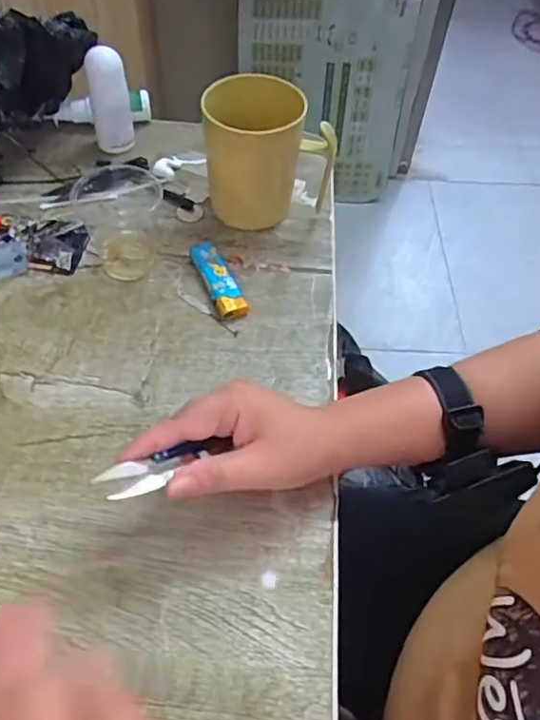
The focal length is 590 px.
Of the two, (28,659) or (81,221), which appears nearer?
(28,659)

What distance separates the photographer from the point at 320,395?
0.432 metres

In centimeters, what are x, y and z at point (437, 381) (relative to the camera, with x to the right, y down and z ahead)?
(10.7, 1.3, 38.0)

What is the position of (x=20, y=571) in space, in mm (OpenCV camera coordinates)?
(-148, 124, 354)

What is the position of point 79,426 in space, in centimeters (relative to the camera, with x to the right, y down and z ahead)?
(-13.2, 4.5, 40.8)

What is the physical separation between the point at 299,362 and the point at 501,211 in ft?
4.684

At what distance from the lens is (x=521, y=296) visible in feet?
4.977

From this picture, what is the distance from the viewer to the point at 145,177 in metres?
0.539

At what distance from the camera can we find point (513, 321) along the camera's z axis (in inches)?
59.15

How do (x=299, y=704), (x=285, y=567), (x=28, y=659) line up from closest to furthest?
(x=28, y=659)
(x=299, y=704)
(x=285, y=567)

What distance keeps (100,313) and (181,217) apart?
0.129 meters

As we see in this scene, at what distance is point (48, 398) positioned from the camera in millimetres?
419

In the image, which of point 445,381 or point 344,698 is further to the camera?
point 344,698

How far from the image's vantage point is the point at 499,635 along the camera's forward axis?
257 mm

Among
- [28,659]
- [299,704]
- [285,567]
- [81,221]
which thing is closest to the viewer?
[28,659]

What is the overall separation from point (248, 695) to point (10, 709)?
0.418ft

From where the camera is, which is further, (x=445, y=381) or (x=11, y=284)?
(x=11, y=284)

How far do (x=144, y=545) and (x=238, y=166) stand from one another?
0.947ft

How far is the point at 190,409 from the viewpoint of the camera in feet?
1.118

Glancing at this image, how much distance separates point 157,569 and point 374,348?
3.381 feet

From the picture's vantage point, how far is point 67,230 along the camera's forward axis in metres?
0.509

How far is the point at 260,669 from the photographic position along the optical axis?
0.336 m

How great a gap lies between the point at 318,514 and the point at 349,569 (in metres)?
0.231
